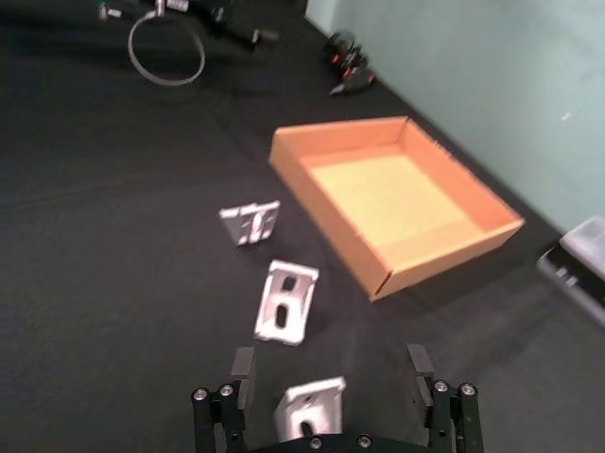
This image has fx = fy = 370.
The spot at pixel column 215, row 233 has a depth from the camera of 12.7 inches.
The distance between the lens and the spot at pixel column 174, row 339 is 9.9 inches.
The depth at the spot at pixel column 58, row 250 is 10.8 inches.
From the viewpoint of this photo, the spot at pixel column 32, row 50 is 17.4 inches away.
Between the spot at pixel column 32, row 50 and the spot at pixel column 58, row 250, the distance is 12.6 inches.
